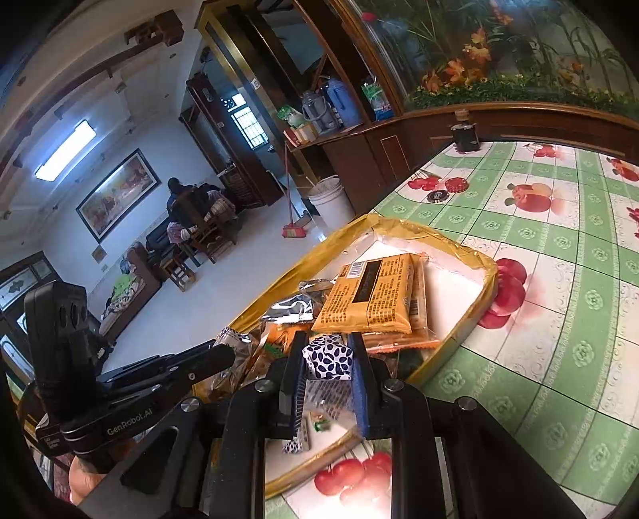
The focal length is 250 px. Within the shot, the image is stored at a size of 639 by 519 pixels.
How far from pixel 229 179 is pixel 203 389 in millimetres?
4429

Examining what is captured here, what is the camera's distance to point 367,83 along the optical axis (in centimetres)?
109.9

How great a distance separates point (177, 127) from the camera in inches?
142.99

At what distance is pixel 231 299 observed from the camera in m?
2.086

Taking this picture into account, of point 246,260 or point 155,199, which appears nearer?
point 246,260

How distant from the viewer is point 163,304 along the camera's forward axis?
119.14 inches

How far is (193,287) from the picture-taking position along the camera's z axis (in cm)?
278.4

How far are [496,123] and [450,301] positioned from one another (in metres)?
1.120

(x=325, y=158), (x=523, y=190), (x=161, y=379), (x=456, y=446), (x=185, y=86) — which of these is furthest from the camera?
(x=185, y=86)

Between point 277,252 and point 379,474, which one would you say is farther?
point 277,252

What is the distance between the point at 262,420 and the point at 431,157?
0.547m

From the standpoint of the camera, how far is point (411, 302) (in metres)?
0.191

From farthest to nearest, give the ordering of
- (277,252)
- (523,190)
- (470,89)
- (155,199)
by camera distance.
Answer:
(155,199) > (277,252) > (470,89) > (523,190)

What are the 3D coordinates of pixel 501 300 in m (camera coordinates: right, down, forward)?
(0.159, 0.023, 0.182)

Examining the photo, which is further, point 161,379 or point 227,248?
point 227,248

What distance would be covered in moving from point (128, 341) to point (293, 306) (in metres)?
4.094

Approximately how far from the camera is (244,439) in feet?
0.178

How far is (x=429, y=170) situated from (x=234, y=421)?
0.487m

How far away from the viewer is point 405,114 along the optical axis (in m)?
1.102

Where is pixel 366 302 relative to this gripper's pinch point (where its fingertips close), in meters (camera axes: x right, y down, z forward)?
(0.029, -0.016, 0.055)

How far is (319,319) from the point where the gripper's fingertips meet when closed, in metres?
0.068

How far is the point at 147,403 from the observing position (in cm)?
9.2

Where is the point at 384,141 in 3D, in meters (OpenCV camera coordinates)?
(0.338, -0.773, 1.252)

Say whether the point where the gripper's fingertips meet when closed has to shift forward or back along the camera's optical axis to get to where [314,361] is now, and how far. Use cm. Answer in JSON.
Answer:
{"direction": "back", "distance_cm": 2.1}

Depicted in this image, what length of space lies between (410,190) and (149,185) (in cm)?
525.4

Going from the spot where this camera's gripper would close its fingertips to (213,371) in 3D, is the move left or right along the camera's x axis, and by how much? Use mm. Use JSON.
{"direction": "left", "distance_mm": 82}

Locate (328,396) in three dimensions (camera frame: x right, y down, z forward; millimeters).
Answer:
(1, 71, 132)
